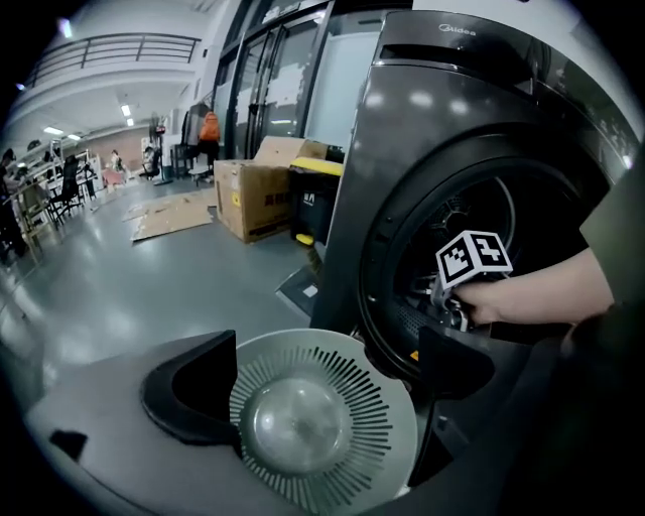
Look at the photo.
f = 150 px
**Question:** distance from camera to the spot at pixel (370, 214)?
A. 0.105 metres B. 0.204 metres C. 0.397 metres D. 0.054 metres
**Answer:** B

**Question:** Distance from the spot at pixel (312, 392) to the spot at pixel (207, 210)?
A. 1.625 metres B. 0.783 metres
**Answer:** A

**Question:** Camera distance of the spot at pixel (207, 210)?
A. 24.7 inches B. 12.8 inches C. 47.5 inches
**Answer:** C

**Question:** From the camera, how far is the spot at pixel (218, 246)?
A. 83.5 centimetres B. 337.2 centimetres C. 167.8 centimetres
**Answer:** A

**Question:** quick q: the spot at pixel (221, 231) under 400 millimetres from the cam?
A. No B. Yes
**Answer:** A

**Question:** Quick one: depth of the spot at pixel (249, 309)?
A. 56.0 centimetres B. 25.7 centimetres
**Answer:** A

